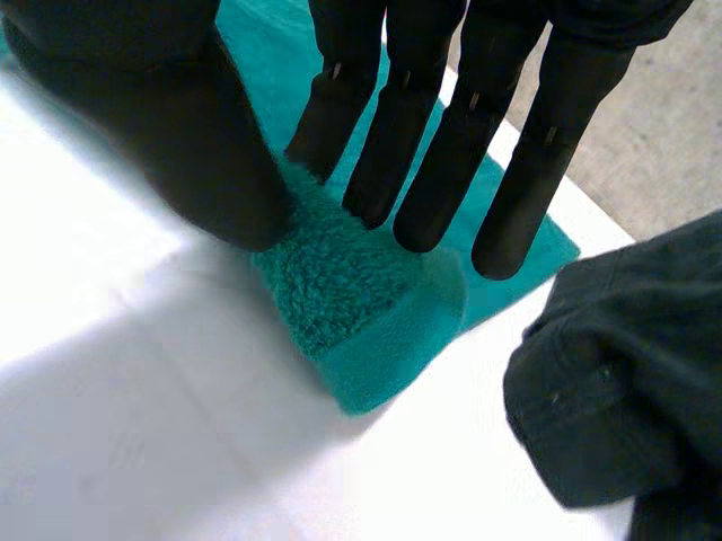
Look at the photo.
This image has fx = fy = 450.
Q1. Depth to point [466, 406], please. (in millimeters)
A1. 179 millimeters

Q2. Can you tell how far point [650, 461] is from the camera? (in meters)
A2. 0.160 meters

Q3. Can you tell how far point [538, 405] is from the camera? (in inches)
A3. 6.9 inches

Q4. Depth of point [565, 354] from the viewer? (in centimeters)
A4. 17.3 centimeters

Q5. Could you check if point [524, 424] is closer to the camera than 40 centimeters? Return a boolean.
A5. true

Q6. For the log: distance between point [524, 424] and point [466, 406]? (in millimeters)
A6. 25 millimeters

